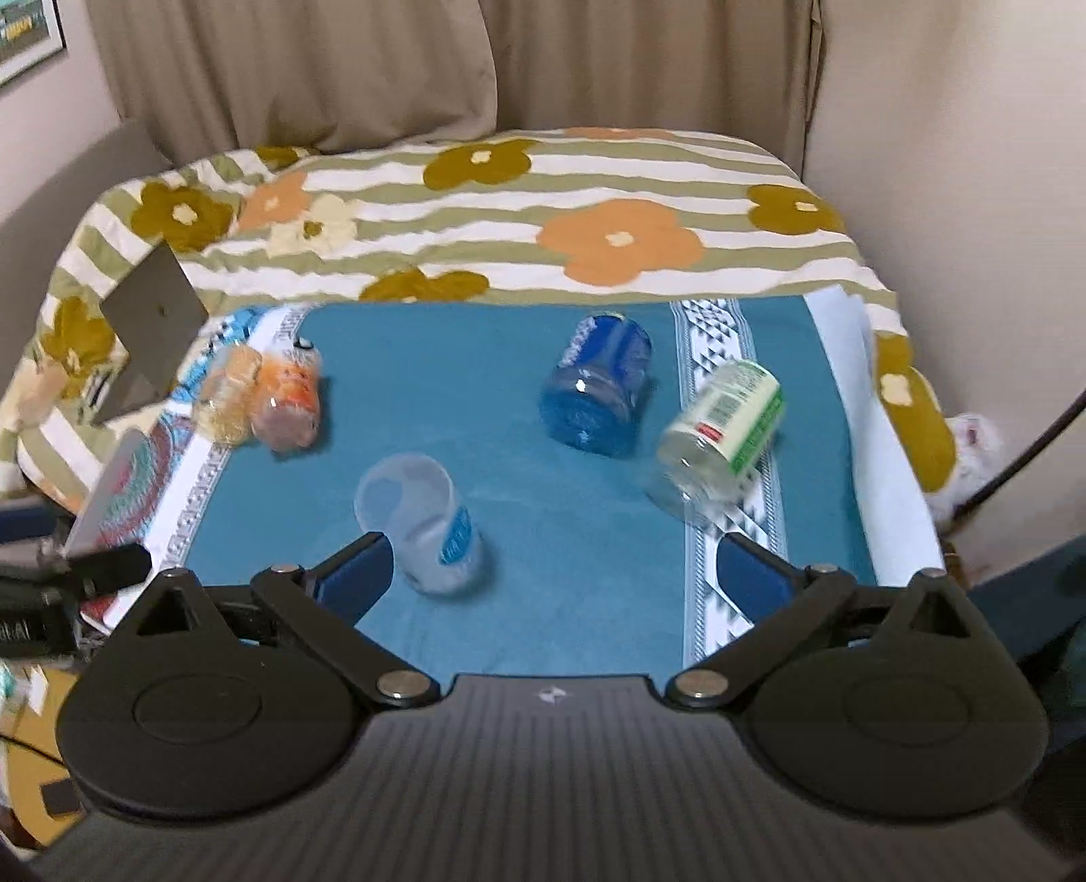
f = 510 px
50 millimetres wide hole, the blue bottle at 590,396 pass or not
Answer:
No.
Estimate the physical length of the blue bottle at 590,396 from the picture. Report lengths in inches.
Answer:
4.1
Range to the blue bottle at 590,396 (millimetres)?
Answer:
340
